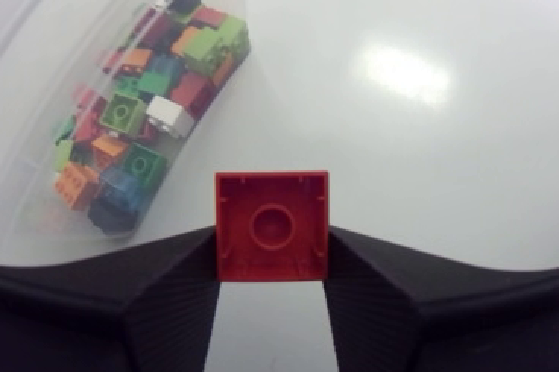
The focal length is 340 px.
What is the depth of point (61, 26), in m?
0.272
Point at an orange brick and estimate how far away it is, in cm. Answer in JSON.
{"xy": [78, 184], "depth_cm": 18.9}
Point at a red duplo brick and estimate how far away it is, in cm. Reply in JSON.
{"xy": [271, 204], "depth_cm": 9.8}
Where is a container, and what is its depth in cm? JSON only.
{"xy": [64, 100], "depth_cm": 13.8}
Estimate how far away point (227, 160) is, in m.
0.297
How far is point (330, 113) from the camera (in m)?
0.297
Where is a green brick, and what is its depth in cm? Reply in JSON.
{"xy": [122, 119], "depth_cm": 20.4}
